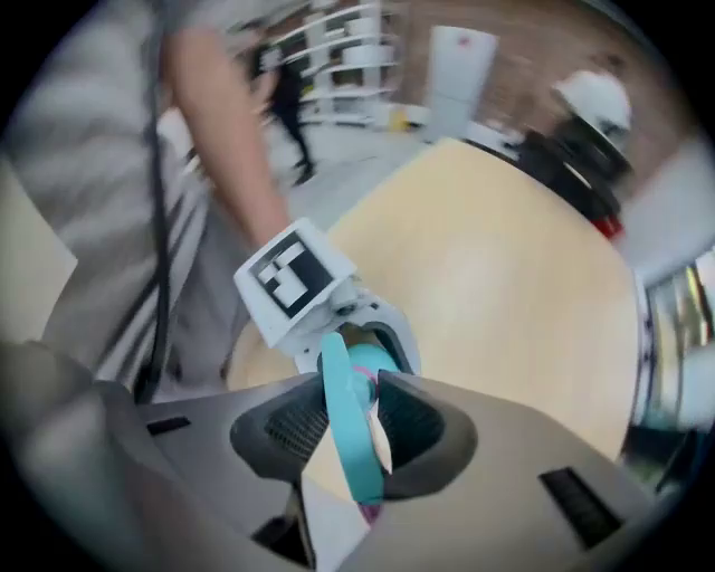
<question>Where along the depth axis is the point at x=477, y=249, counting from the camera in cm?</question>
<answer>Approx. 30 cm.</answer>
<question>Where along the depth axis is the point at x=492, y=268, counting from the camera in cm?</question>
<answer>Approx. 28 cm.</answer>
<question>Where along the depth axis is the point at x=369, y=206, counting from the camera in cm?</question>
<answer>Approx. 37 cm.</answer>
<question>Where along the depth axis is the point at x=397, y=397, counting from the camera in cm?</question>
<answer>Approx. 9 cm.</answer>
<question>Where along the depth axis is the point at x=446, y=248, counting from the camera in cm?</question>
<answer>Approx. 31 cm.</answer>
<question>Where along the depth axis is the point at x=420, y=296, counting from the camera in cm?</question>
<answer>Approx. 28 cm.</answer>
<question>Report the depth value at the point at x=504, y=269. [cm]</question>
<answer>Approx. 27 cm.</answer>
